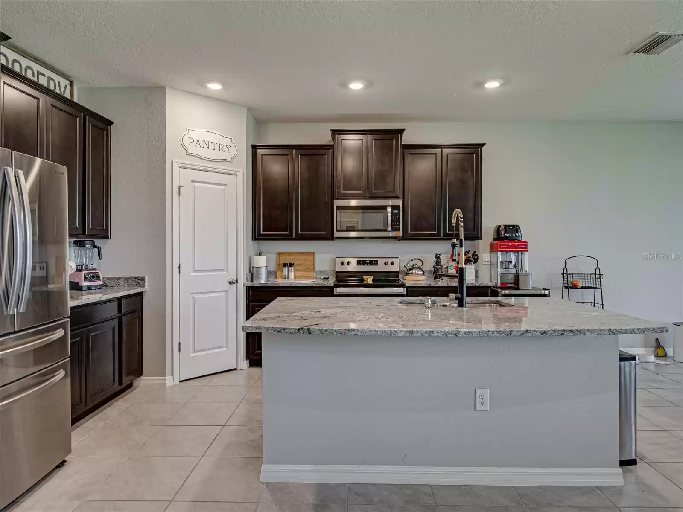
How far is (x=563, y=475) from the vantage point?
1.99 m

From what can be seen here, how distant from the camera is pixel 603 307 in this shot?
182 inches

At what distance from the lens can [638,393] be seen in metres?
3.33

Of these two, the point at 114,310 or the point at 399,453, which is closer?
the point at 399,453

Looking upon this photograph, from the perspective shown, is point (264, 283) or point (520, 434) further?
point (264, 283)

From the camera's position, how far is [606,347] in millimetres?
1997

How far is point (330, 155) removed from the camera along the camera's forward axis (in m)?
4.29

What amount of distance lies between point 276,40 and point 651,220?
183 inches

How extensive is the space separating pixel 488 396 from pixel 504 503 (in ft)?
1.57

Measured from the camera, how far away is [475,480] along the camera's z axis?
6.56 ft

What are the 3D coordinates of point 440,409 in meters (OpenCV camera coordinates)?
(0.51, 0.79, 2.02)

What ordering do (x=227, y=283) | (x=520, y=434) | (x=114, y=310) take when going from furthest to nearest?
(x=227, y=283)
(x=114, y=310)
(x=520, y=434)

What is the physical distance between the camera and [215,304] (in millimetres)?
3885

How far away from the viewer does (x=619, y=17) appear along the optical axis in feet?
8.04

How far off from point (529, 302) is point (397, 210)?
1.96 m

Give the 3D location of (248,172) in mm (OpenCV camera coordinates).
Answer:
(-1000, -899, 4211)

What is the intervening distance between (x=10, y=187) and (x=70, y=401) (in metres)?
1.33

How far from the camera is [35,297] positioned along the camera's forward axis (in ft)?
6.55

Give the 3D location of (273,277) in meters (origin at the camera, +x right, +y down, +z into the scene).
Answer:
(-0.80, 0.26, 4.62)

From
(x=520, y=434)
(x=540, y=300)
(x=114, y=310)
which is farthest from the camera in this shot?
(x=114, y=310)

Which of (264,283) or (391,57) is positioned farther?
(264,283)

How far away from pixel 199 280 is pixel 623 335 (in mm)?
4926

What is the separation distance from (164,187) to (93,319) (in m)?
1.32
